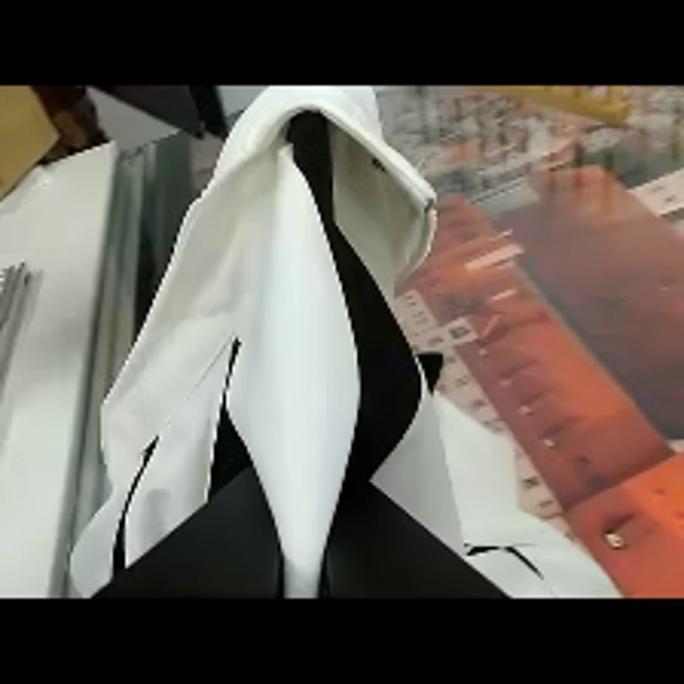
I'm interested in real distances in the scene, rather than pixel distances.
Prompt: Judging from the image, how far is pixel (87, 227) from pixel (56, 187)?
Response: Approx. 0.184 metres

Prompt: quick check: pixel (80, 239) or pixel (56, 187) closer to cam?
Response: Pixel (80, 239)

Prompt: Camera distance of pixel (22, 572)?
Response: Approx. 0.495 metres

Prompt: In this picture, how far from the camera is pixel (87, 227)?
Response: Approx. 0.909 metres

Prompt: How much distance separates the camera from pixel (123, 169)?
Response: Approx. 1.040 metres

